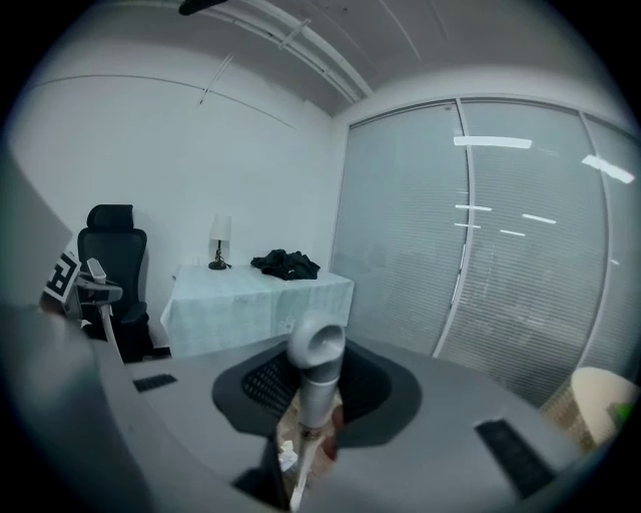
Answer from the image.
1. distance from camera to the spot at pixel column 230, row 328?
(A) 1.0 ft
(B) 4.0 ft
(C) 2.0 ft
(C)
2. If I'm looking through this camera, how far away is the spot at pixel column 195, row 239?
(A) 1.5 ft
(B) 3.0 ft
(B)
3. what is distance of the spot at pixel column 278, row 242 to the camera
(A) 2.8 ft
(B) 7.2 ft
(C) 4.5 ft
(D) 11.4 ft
(C)
